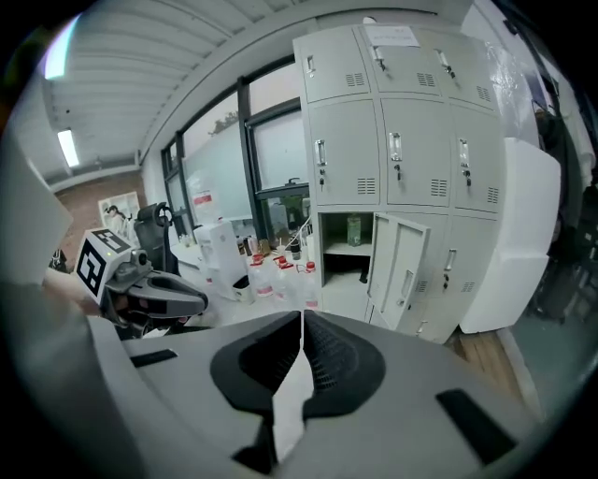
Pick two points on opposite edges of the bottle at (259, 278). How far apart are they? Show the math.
True size ≈ 41.8 cm
Opposite edges: (254, 254), (263, 295)
Size in the image = √((263 − 254)² + (295 − 254)²) = 42 px
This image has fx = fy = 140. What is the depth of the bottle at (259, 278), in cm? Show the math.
Distance from the camera = focal length × true size / size in the image = 140 × 41.8 / 42 = 139.3 cm
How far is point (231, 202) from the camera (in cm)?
191.4
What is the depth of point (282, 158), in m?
1.40
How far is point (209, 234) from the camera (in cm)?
120.5
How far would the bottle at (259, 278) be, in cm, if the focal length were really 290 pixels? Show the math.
Distance from the camera = focal length × true size / size in the image = 290 × 41.8 / 42 = 288.6 cm
